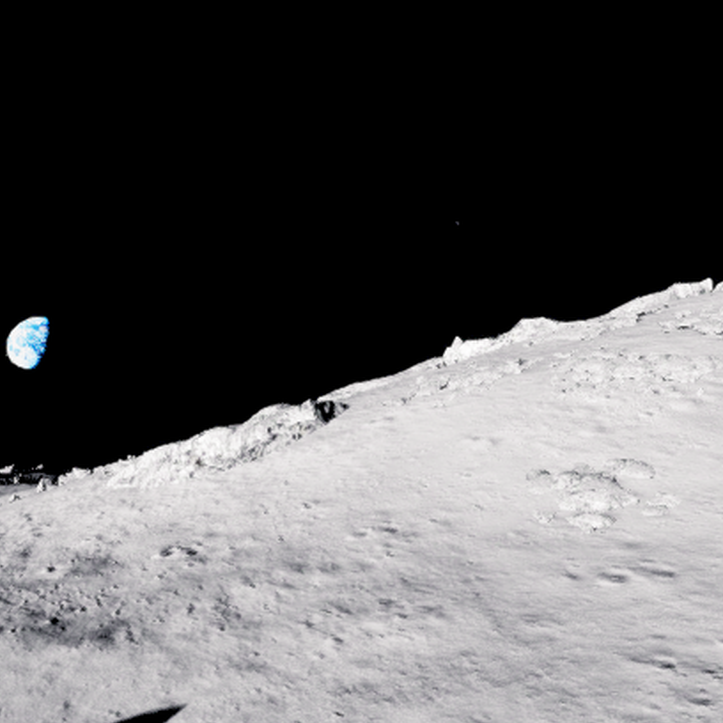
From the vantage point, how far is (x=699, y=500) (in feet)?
60.6

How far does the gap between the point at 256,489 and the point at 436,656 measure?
57.8 feet

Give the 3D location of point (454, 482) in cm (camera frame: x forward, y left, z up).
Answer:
(2389, -385, -495)

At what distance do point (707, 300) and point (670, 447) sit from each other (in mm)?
27008

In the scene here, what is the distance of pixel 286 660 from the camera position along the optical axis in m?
13.8

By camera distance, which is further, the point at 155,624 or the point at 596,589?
the point at 155,624

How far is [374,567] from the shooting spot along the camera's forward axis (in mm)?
18162

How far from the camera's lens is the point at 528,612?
46.6 feet

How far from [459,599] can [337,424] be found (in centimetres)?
2221

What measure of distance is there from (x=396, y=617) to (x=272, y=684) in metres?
3.62

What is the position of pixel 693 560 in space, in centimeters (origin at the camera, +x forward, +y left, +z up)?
(1511, -857, -510)

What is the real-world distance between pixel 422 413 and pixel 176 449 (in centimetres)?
1555

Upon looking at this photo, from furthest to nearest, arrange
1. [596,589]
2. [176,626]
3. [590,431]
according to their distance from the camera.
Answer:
[590,431] → [176,626] → [596,589]

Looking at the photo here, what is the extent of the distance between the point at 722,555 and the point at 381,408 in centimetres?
2394

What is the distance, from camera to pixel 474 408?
32178mm

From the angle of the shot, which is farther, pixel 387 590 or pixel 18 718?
pixel 387 590

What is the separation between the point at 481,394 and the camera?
34.1 m

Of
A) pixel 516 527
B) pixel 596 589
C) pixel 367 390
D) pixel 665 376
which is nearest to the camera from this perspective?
pixel 596 589

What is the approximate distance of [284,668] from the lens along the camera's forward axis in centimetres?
1340

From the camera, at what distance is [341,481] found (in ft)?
89.3

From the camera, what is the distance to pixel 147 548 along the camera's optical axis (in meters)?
23.5

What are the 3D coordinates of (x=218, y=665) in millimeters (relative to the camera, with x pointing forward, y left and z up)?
(13890, 3313, -7035)

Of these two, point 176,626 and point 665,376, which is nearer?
point 176,626
